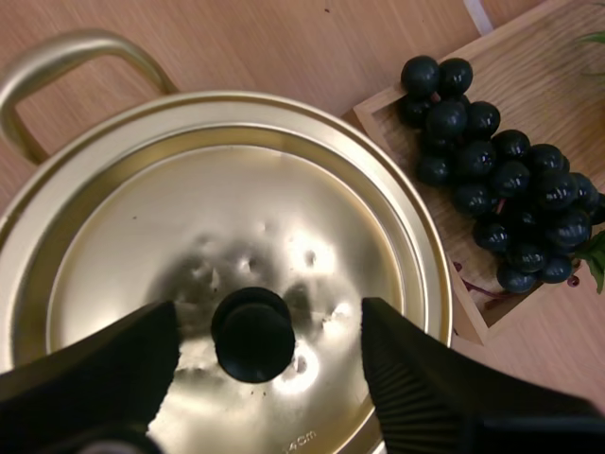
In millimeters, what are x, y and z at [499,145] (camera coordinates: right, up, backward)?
(106, 45, -203)

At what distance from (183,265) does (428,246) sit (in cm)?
9.8

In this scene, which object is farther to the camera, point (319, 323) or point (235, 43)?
point (235, 43)

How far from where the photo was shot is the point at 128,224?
0.416 feet

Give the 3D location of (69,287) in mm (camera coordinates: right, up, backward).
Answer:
(-80, -20, -122)

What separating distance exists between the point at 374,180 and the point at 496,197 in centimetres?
9.1

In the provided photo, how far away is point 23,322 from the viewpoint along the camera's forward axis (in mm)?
115

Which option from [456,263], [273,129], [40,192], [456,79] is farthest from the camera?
[456,263]

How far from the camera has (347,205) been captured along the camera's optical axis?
5.86 inches

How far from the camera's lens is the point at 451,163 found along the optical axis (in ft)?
0.654

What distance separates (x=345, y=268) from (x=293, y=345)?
0.145 feet

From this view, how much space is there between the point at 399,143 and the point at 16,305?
0.645 ft

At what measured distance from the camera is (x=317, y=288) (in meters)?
0.140

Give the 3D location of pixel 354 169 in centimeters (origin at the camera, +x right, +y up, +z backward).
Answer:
(1.8, 2.3, -14.8)

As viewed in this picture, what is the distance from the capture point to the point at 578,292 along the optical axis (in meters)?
0.268

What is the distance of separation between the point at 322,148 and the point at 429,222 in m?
0.054

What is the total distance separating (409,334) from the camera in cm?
9.2

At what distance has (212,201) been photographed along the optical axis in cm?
13.4

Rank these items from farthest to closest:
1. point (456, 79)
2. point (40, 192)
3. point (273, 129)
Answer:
1. point (456, 79)
2. point (273, 129)
3. point (40, 192)

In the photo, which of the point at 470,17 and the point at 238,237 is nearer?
the point at 238,237

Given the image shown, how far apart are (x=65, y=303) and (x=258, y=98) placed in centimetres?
9.6

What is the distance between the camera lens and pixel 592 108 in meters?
0.263

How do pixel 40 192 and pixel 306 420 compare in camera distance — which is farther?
pixel 306 420
